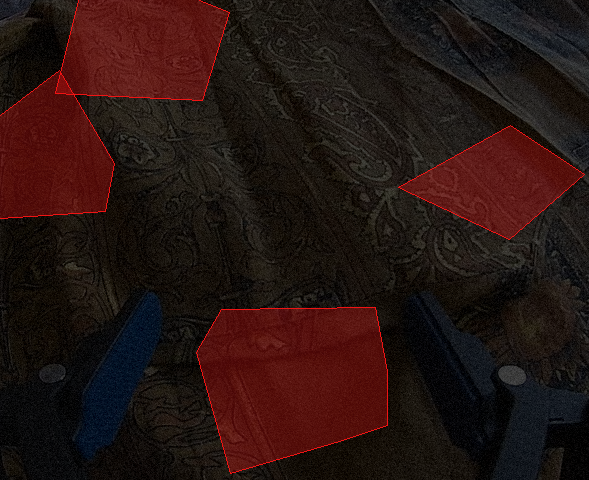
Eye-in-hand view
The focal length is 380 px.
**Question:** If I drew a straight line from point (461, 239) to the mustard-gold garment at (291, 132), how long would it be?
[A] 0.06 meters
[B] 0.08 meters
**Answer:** [B]

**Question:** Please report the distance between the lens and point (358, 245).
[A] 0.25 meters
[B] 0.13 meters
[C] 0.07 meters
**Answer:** [B]

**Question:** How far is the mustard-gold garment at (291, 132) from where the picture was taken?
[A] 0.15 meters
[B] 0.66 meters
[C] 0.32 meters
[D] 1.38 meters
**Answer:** [A]

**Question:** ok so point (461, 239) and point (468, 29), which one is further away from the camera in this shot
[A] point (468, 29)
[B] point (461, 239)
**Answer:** [A]

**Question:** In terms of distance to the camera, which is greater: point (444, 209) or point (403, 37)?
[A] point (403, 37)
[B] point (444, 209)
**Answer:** [A]

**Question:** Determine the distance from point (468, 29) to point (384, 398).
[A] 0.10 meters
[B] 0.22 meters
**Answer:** [B]

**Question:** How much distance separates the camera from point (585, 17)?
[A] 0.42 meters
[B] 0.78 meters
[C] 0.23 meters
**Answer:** [C]

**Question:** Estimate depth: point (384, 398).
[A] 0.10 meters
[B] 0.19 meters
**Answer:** [A]

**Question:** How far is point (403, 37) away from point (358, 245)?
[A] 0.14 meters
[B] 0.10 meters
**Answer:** [A]

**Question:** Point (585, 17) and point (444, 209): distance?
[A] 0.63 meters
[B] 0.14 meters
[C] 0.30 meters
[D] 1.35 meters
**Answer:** [C]

